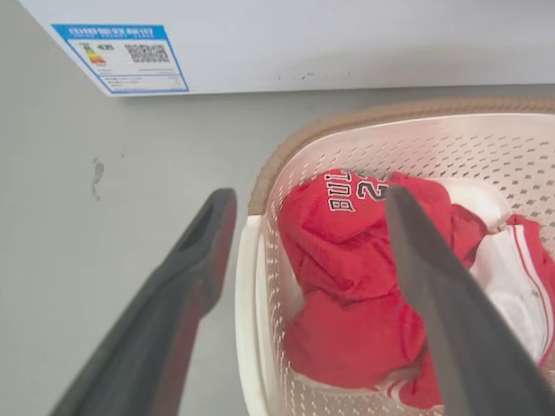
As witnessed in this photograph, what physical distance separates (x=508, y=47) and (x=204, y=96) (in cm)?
29.5

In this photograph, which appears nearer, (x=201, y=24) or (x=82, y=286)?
(x=201, y=24)

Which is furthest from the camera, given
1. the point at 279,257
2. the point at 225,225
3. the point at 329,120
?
the point at 279,257

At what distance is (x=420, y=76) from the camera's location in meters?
0.35

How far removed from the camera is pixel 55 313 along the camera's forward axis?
37.3cm

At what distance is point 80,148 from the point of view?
0.40m

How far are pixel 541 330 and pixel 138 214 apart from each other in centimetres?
37.7

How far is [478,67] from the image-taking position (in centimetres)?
33.2

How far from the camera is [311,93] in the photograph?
0.40 metres

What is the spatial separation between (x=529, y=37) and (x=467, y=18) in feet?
0.24

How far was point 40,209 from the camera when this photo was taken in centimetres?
38.7

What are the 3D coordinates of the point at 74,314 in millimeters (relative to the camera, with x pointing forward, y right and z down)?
(373, -185, 97)

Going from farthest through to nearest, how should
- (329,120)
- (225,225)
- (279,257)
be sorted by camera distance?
1. (279,257)
2. (329,120)
3. (225,225)

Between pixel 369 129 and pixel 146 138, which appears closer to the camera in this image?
pixel 369 129

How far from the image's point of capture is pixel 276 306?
29.4 cm

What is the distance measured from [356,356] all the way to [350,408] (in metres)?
0.04

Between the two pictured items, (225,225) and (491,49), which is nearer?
(225,225)

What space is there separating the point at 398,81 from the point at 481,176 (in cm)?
13.0

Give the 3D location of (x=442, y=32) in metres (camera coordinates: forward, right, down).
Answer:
(0.273, 0.128, -0.137)

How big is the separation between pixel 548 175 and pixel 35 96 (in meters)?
0.51

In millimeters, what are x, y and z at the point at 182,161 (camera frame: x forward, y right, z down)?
(394, -95, -48)

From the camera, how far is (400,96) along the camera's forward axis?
15.47 inches

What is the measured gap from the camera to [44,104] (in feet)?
1.32
